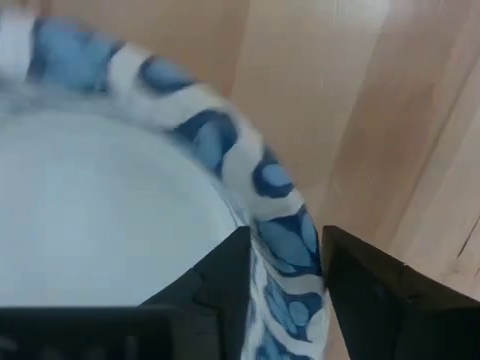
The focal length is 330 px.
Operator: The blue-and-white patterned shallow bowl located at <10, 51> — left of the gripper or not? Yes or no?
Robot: yes
